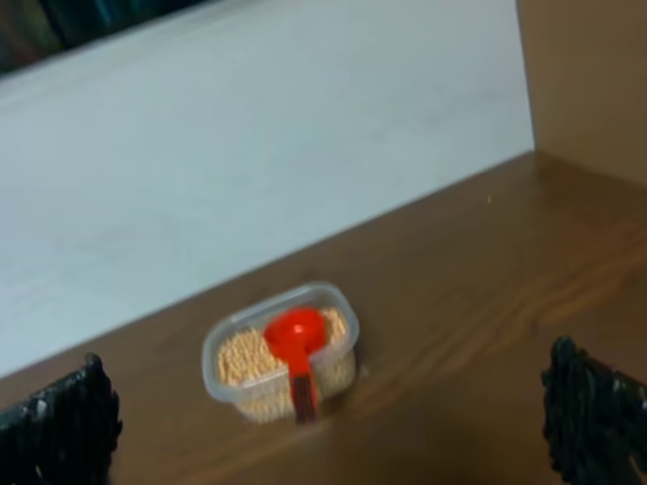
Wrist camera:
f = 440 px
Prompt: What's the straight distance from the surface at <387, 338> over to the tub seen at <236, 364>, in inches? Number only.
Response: 6.6

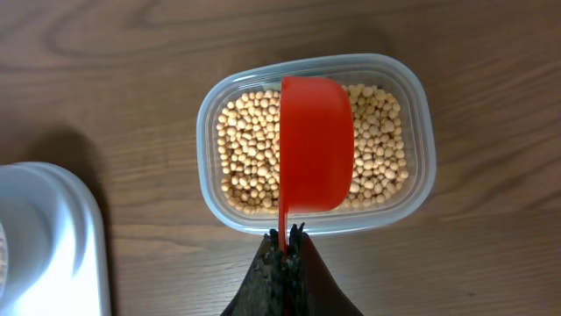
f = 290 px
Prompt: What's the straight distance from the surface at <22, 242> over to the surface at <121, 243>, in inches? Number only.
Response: 3.1

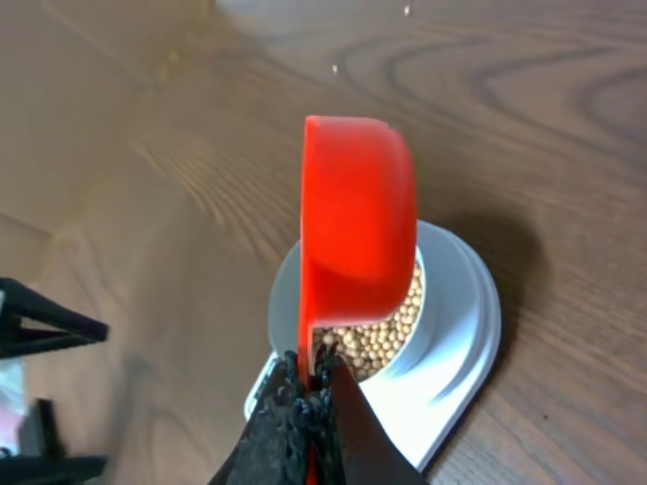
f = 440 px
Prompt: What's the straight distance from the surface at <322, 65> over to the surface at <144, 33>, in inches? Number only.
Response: 19.9

